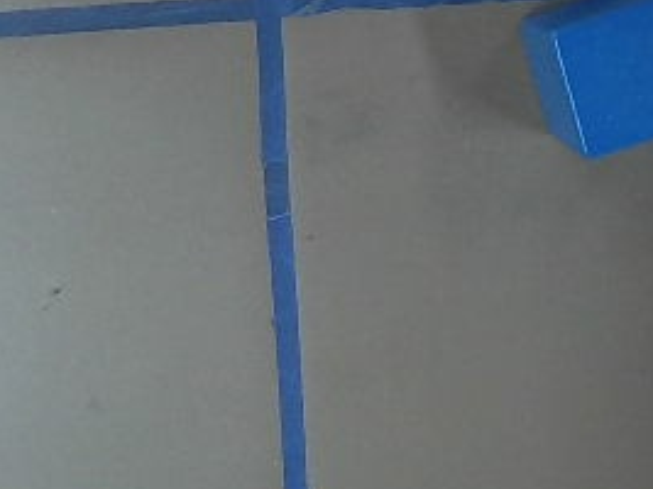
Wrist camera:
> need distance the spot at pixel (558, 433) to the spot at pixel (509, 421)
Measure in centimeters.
That's roughly 2.2cm.
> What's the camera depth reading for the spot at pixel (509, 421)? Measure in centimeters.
About 49.2cm.
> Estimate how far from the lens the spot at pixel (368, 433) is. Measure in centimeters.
48.9cm.
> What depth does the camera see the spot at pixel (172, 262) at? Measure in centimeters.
It's roughly 46.3cm from the lens.
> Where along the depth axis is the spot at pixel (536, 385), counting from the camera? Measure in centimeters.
Close to 48.9cm.
